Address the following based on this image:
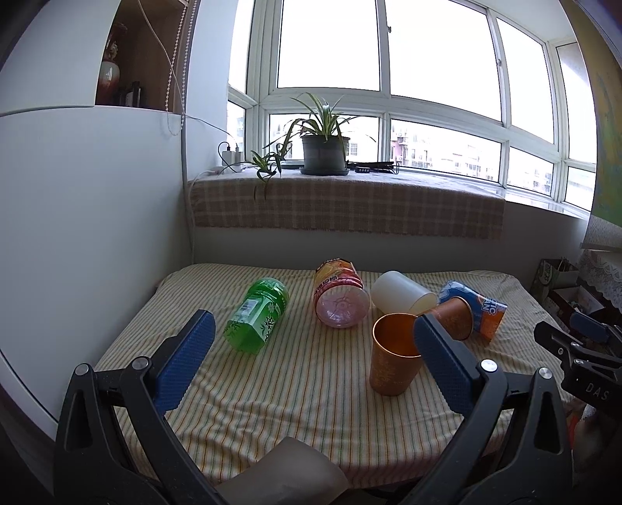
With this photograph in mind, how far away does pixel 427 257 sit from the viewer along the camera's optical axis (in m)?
0.614

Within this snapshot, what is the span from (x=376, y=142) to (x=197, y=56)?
1.042 metres

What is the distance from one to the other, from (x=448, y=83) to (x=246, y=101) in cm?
121.2

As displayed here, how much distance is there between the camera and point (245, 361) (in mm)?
283

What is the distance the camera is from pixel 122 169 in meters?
0.347

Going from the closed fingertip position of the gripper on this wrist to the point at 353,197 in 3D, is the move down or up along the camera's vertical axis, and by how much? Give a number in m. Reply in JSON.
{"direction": "up", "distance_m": 0.155}

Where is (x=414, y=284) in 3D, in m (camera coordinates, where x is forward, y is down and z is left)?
(0.344, 0.058, -0.157)

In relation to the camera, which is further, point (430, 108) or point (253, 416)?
point (430, 108)

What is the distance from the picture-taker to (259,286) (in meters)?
0.354

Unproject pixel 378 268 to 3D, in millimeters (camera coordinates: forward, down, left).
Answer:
(631, 58, -177)

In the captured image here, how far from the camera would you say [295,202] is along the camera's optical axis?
0.591m

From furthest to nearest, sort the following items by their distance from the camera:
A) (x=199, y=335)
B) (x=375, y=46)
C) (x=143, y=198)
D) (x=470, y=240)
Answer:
(x=375, y=46), (x=470, y=240), (x=143, y=198), (x=199, y=335)

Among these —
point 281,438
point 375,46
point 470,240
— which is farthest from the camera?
point 375,46

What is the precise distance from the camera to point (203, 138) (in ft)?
2.090

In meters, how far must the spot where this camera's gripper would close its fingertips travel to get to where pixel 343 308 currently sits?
0.224

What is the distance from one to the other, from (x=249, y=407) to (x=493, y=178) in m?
1.767

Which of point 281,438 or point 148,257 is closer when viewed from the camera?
point 281,438

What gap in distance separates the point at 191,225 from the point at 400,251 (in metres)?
0.585

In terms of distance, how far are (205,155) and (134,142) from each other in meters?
0.306

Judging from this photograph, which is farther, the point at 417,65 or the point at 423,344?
the point at 417,65

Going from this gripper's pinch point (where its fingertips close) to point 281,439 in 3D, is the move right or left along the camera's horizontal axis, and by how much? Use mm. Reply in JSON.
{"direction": "left", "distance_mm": 31}

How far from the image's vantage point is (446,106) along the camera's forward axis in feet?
3.597

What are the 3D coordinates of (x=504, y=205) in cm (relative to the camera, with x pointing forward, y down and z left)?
(54.3, -12.5, -57.8)

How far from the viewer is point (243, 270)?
0.531 metres

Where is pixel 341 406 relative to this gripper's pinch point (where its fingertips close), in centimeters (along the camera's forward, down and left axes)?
(9.4, 14.5, -3.3)

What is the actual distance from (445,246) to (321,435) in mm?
583

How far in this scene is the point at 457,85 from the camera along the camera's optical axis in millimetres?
1043
